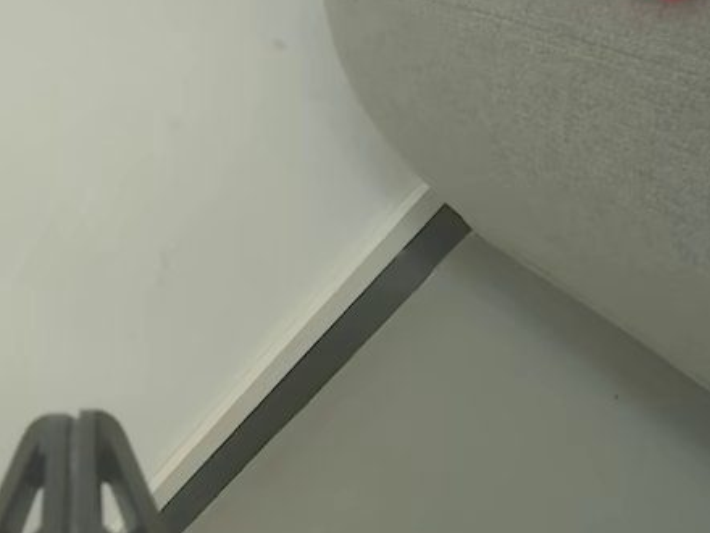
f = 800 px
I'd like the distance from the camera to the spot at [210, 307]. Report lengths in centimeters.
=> 67.2
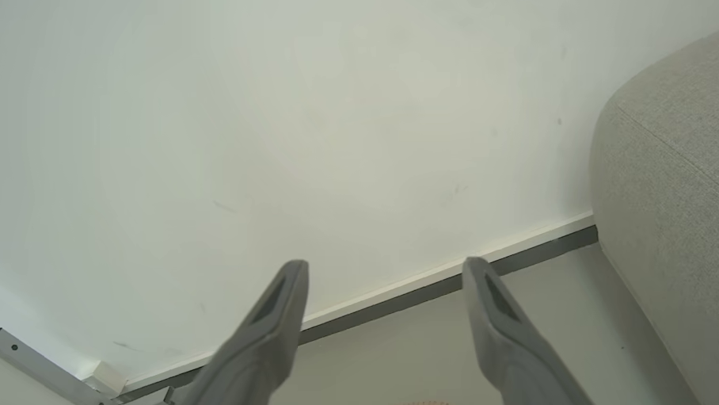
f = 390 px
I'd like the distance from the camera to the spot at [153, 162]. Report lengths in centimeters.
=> 65.6
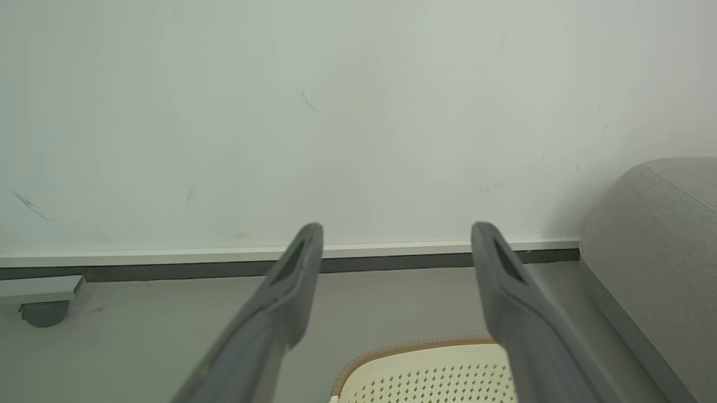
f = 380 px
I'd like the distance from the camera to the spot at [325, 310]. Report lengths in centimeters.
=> 71.4
